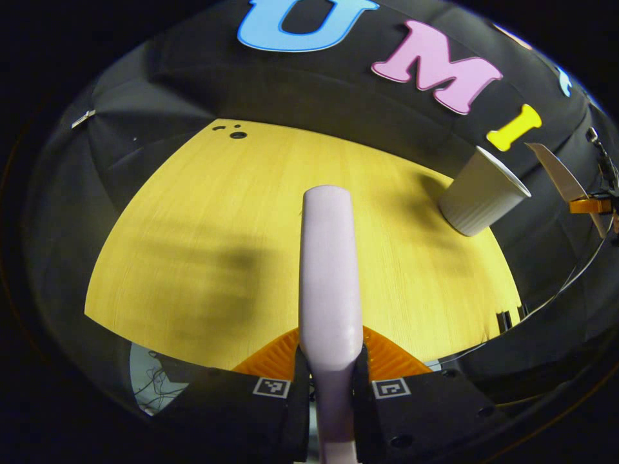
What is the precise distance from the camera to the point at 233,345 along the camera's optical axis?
0.220m

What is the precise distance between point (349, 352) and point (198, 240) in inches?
11.84

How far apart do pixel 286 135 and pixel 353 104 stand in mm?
241

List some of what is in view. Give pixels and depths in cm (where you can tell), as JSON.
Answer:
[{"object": "white ribbed garbage bin", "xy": [480, 196], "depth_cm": 39.6}, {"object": "pale lilac broom handle", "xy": [328, 270], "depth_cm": 12.0}, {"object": "yellow desktop", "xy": [194, 258], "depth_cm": 28.6}, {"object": "dustpan", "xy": [558, 173]}]

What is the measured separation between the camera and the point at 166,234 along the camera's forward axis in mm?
295

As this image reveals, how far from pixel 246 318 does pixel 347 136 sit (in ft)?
2.215

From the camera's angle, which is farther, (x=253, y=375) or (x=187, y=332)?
(x=187, y=332)

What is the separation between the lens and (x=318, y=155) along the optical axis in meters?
0.555

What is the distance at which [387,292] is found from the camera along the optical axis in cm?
32.9

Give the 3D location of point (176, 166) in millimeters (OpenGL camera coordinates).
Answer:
(-327, 179, -401)

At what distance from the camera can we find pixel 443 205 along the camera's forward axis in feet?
1.740

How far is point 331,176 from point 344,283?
434 mm

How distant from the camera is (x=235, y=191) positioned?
1.296 ft

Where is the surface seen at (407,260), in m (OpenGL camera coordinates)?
(0.201, -0.066, -0.388)

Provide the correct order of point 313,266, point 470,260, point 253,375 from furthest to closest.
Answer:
point 470,260 > point 313,266 > point 253,375

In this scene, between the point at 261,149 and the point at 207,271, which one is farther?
the point at 261,149

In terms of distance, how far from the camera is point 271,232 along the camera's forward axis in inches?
13.97

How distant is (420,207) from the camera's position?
52.2cm
